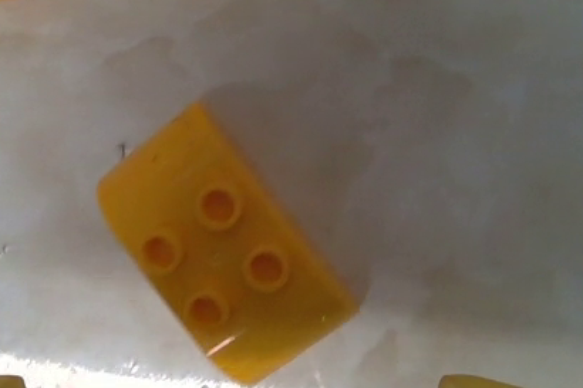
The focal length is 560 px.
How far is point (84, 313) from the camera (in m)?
0.15
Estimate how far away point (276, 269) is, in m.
0.12
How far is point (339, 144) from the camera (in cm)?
13.2
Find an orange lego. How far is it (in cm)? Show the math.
Pixel: (226, 262)
Edges: (139, 148), (300, 352)
Size in pixels = √((300 − 139)² + (352 − 148)²) = 260 px
Physical size ≈ 5.9 cm
Depth = focal length × physical size / size in pixels = 560 × 5.9 / 260 = 12.7 cm
